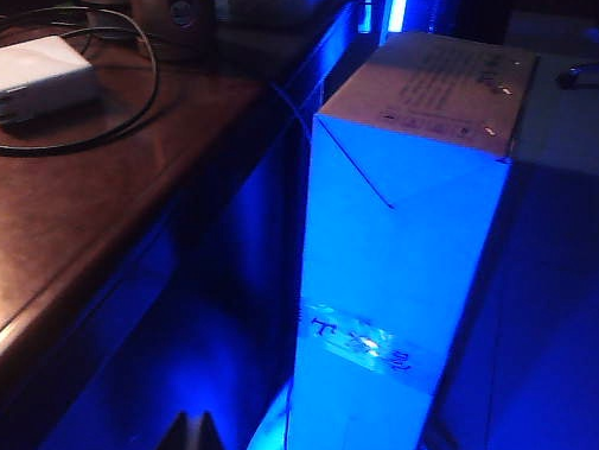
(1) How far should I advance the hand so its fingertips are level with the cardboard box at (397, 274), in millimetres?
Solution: Around 230 millimetres.
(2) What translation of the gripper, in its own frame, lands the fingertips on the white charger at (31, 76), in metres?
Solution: Left 0.152 metres; down 0.040 metres; forward 0.320 metres.
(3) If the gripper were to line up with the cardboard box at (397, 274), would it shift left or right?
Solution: Right.
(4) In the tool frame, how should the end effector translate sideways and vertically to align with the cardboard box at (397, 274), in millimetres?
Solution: Right 108 millimetres; down 146 millimetres.
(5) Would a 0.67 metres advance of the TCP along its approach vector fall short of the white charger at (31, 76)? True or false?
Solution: False.
